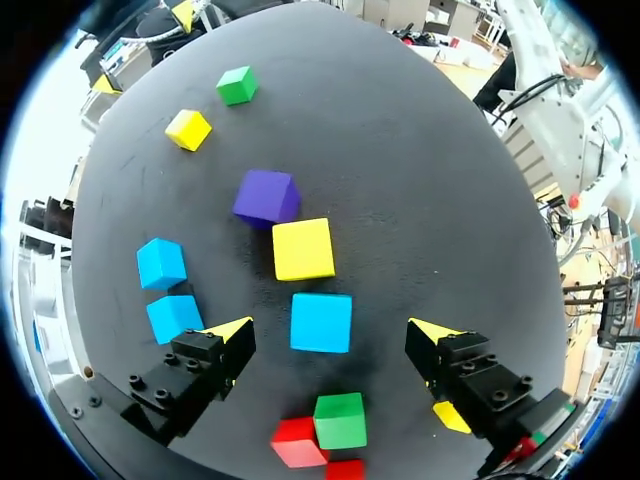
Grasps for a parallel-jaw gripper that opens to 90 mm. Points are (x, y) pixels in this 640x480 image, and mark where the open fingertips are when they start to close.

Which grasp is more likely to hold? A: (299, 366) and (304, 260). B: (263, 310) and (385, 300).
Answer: B

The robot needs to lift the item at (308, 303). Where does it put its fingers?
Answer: [[280, 314], [366, 318]]

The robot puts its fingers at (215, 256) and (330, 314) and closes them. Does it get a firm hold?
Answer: No

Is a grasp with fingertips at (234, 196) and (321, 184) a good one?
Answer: Yes

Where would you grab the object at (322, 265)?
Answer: [[258, 251], [318, 206]]

